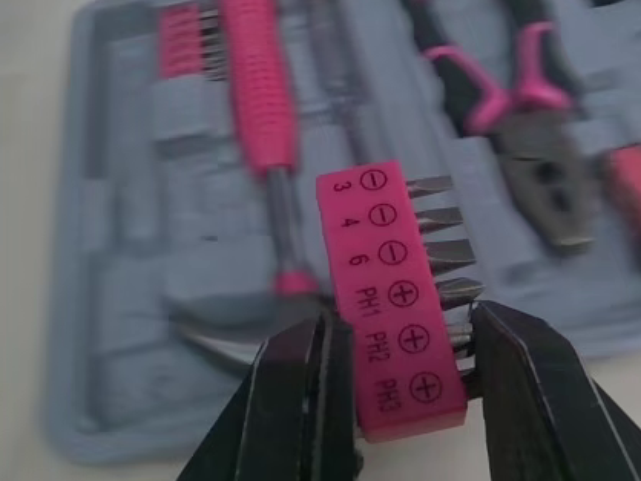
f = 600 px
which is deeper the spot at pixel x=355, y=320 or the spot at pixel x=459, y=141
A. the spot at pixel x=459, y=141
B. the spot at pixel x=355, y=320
A

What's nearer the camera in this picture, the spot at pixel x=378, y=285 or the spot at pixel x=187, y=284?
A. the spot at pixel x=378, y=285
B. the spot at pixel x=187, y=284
A

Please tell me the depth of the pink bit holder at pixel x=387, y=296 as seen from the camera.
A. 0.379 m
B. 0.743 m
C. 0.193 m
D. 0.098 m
D

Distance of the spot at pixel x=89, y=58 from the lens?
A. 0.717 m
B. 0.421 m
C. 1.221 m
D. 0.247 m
D

